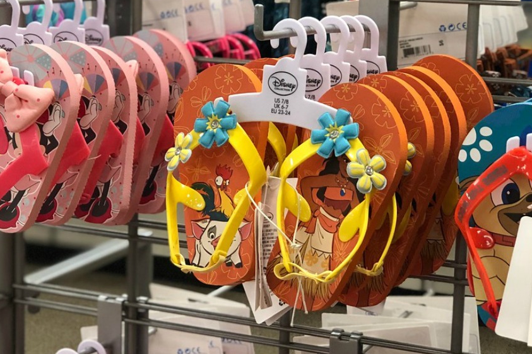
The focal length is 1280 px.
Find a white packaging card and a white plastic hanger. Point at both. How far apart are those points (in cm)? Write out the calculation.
White packaging card: at (264, 250), depth ≈ 88.7 cm
White plastic hanger: at (283, 90), depth ≈ 86.1 cm
Offset in the image plane ≈ 11.0 cm
Depth offset = 88.7 - 86.1 = 2.6 cm
Straight-line distance = √(offset in the image plane² + depth offset²) = √(11.0² + 2.6²) = 11.3 cm
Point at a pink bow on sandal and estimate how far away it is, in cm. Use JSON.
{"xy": [8, 87], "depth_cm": 91.5}
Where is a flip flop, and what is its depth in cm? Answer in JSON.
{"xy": [405, 193], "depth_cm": 85.5}
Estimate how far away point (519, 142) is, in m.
0.807
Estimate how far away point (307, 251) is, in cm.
86.4
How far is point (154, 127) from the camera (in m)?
0.983
